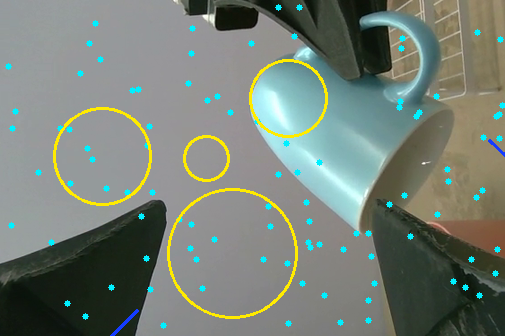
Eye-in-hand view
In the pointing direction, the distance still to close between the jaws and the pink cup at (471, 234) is 4.0 in.
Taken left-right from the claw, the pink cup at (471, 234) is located 8.1 in right.
